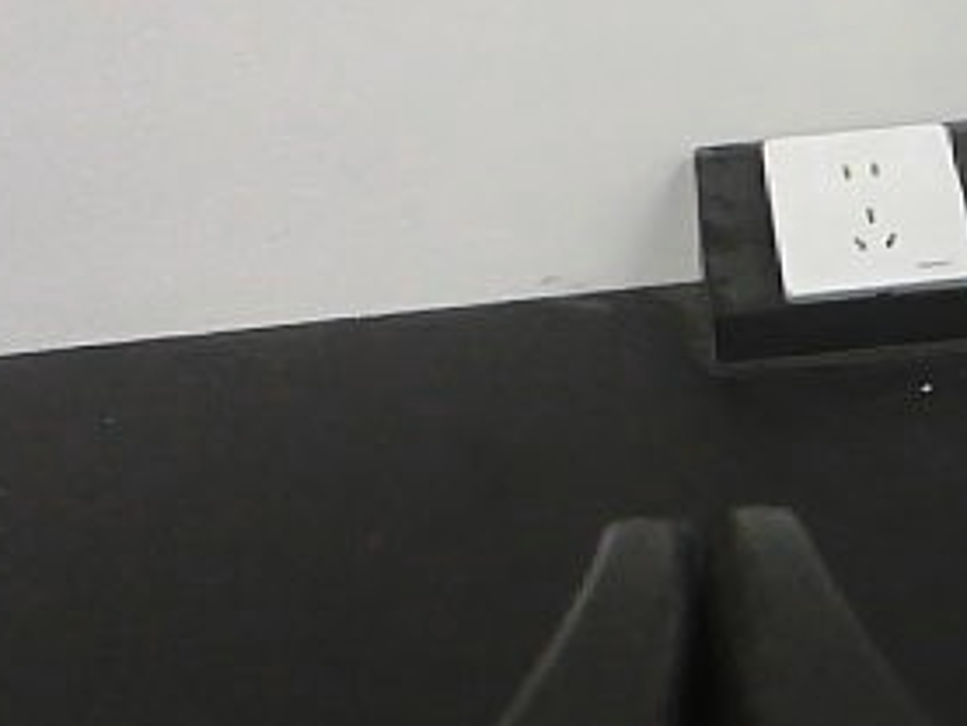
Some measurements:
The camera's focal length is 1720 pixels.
What's the distance to the white wall socket @ <864, 204> from the camera position? Tell me briefly. -> 75.8 cm from the camera.
Wider than 6 cm? I mean the white wall socket @ <864, 204>. Write 1 for yes and 0 for no. -> 1
